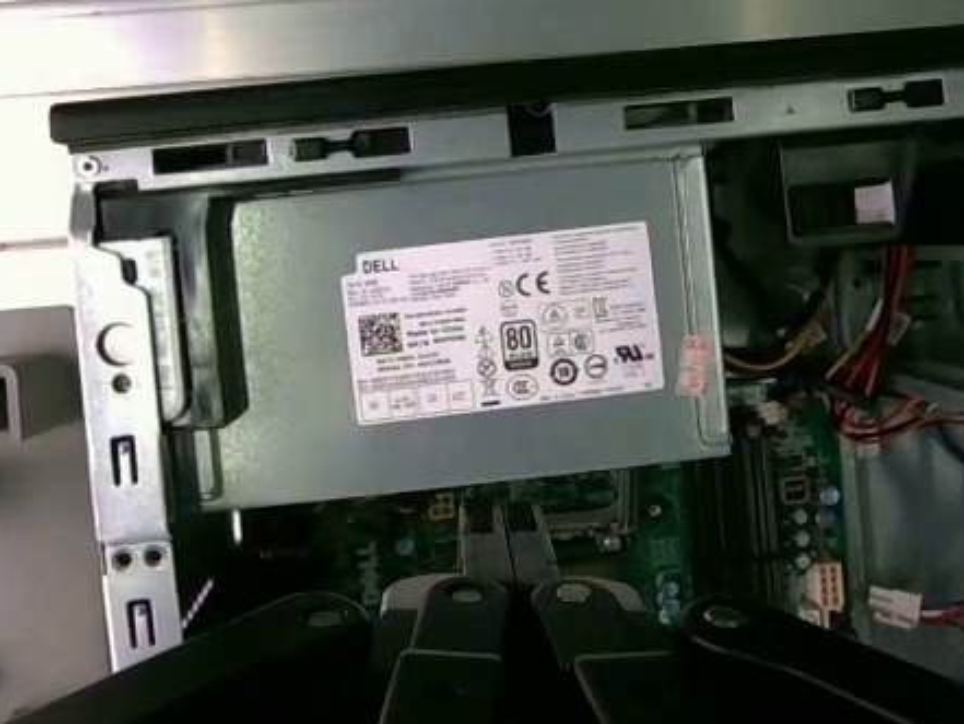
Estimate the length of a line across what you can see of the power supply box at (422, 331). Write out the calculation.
Actual span: about 11.9 cm
Edges: (240, 350), (712, 301)
Apparent span = sqrt((712 - 240)^2 + (350 - 301)^2) = 475 px
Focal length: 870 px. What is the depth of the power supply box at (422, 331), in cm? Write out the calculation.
Distance = focal length * actual span / apparent span = 870 * 11.9 / 475 = 21.8 cm
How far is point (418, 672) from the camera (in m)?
0.092
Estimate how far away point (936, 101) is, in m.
0.212
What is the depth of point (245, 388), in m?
0.214
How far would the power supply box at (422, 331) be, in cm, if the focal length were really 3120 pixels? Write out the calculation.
Distance = focal length * actual span / apparent span = 3120 * 11.9 / 475 = 78.2 cm
